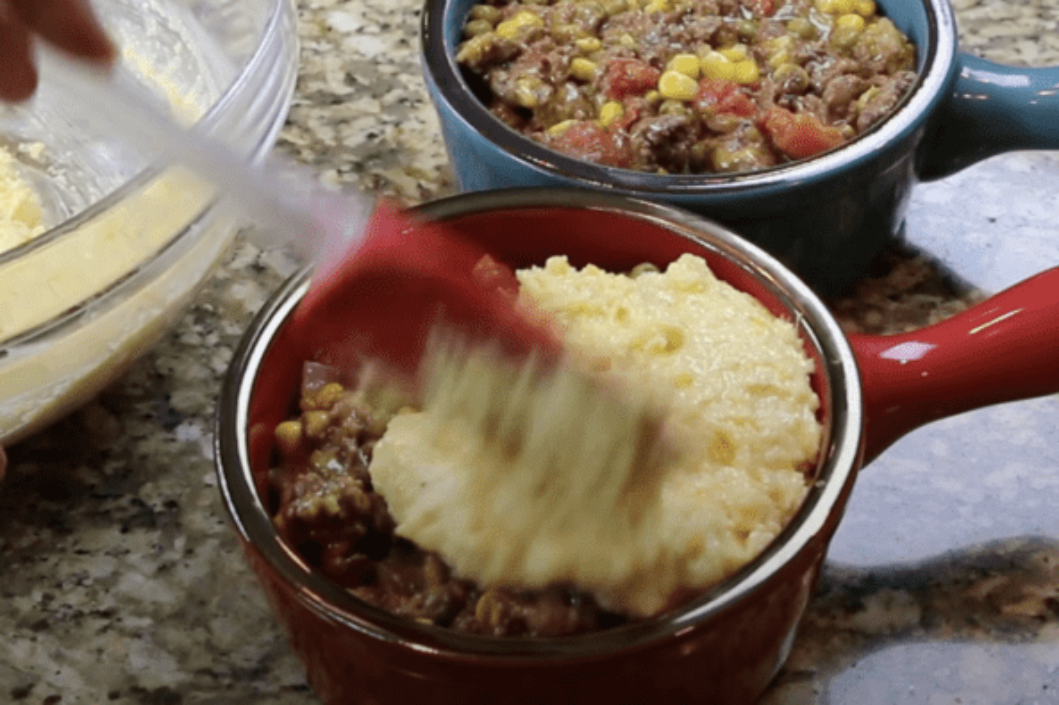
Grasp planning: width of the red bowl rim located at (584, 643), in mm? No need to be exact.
128 mm

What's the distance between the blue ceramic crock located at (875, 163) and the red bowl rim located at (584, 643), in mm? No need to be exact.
155 mm

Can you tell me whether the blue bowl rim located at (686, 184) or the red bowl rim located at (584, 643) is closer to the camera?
the red bowl rim

